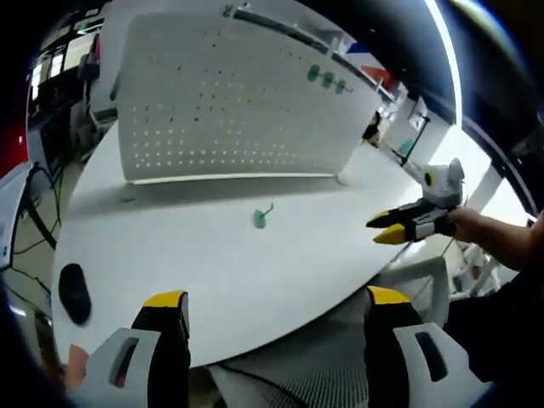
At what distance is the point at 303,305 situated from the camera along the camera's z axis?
0.899ft

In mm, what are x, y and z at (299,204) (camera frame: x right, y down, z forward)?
(66, -9, 473)

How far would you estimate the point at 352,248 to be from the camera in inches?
16.35

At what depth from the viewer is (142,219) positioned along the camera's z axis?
0.280 m

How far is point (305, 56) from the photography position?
0.938 feet

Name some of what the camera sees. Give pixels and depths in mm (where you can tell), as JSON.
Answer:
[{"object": "black mouse", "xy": [74, 293]}, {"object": "pegboard", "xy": [229, 103], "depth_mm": 313}]

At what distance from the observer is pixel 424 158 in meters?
3.587

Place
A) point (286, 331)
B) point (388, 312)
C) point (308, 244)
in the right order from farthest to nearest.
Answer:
point (308, 244) > point (286, 331) > point (388, 312)

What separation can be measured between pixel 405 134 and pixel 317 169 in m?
5.018

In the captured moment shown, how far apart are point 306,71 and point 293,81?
0.131 ft

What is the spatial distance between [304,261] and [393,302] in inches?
10.68

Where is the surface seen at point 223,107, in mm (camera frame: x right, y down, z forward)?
(-102, -202, 314)

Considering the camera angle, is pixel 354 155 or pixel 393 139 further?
pixel 393 139

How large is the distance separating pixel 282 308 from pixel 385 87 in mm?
5148

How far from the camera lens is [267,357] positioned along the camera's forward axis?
0.641ft

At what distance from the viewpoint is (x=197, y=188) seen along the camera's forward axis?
0.393m

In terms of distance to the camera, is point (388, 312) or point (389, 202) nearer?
point (388, 312)

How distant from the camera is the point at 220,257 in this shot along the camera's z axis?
29.3 centimetres
